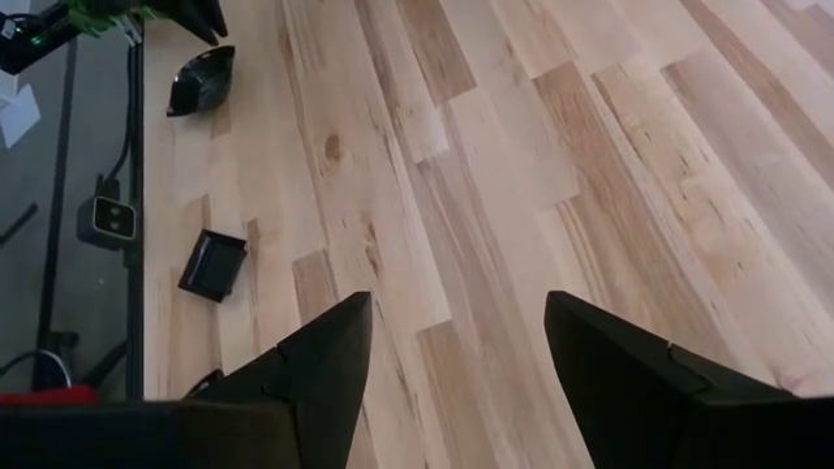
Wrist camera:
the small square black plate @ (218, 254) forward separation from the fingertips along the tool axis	28.1 centimeters
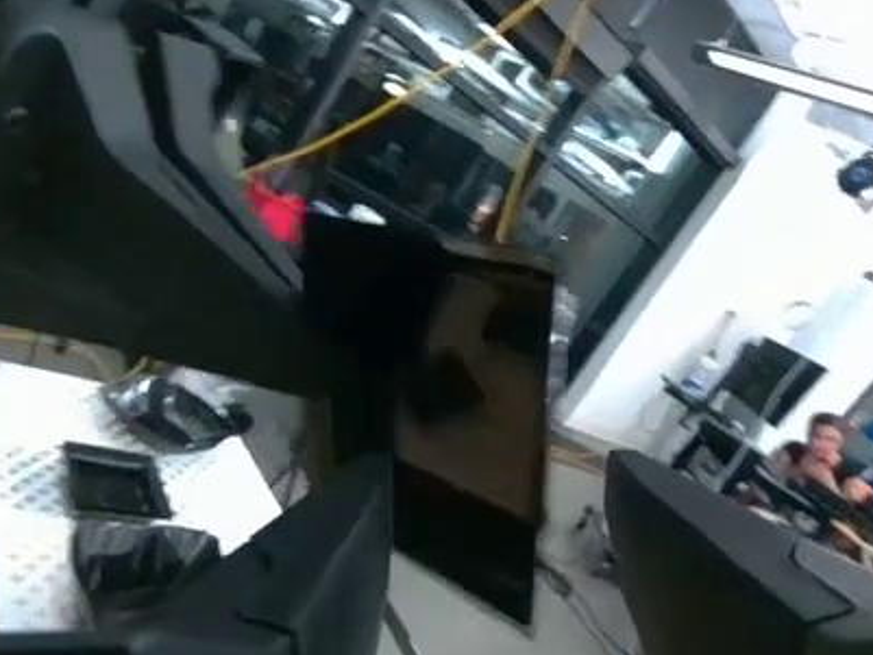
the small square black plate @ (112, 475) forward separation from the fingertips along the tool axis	29.7 centimeters
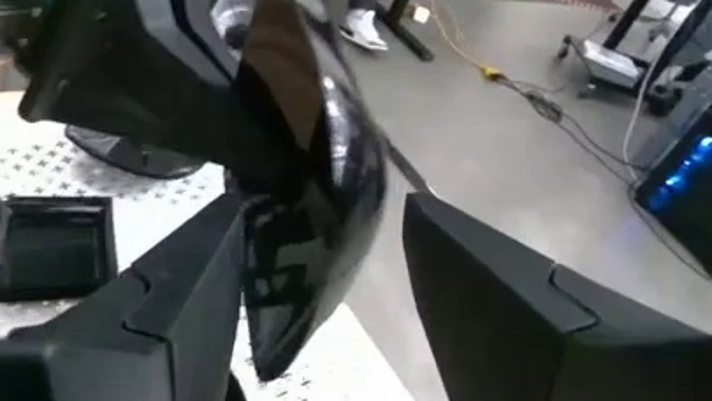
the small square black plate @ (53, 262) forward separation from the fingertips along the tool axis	15.3 centimeters
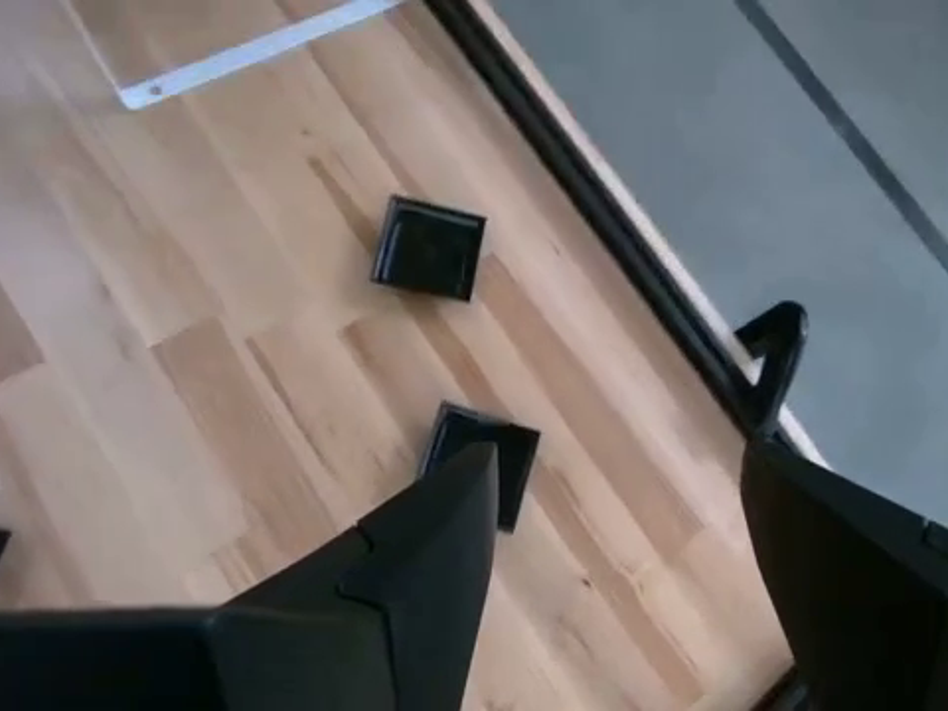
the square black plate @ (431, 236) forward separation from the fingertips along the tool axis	31.5 centimeters
